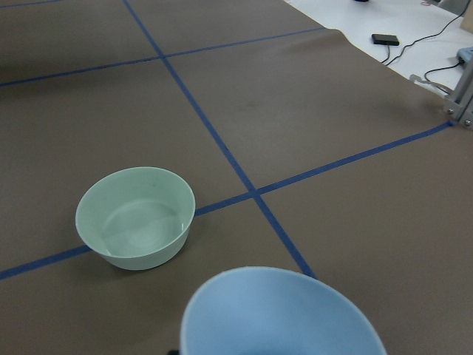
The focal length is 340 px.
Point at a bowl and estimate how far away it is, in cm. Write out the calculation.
Position in the image: (134, 217)
Endpoints: (95, 183), (182, 246)
Apparent span = √((182 - 95)² + (246 - 183)²) = 107 px
Physical span ≈ 11.9 cm
Distance from the camera = focal length · physical span / apparent span = 340 · 11.9 / 107 = 37.8 cm
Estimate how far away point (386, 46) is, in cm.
76.9
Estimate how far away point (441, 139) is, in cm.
50.9
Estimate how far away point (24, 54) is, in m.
0.676
